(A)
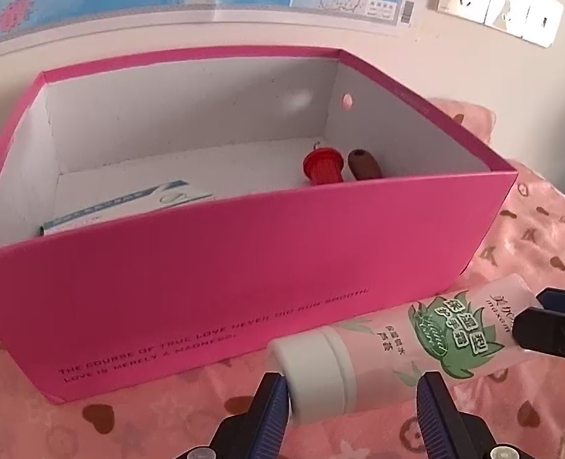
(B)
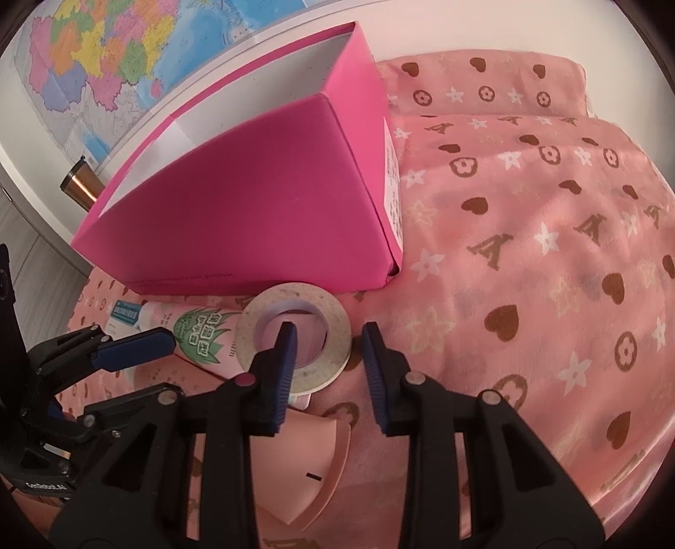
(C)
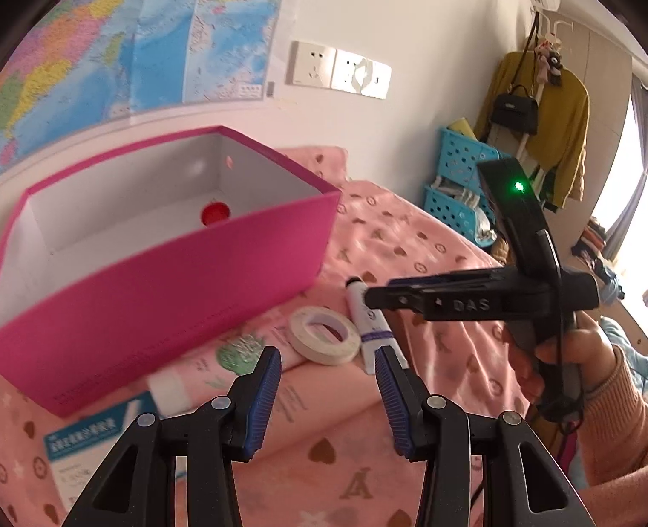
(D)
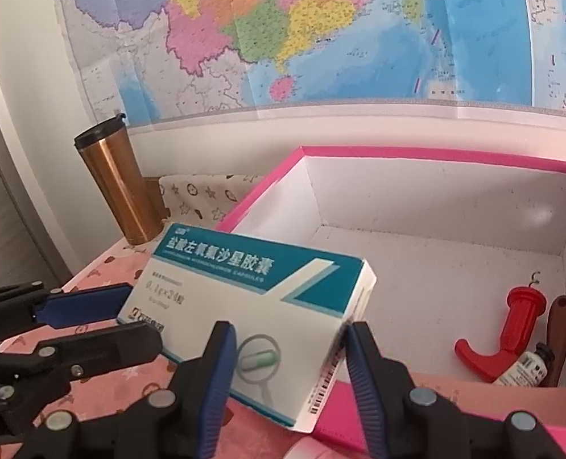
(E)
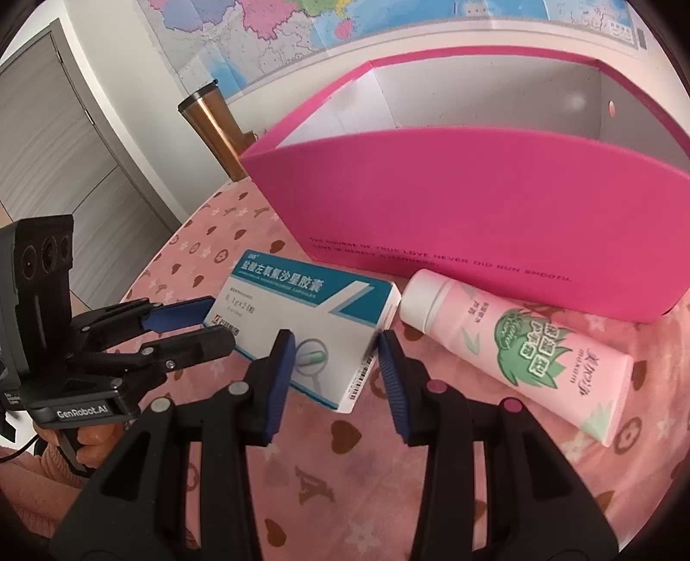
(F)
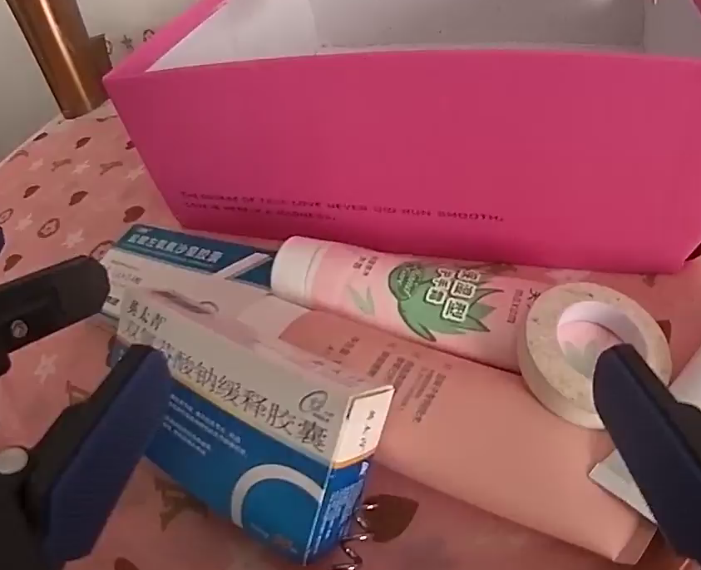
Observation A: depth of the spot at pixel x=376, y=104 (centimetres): 33.2
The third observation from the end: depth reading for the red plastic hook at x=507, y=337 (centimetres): 21.3
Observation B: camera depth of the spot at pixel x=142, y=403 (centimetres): 7.8
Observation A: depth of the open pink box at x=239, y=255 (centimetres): 16.3
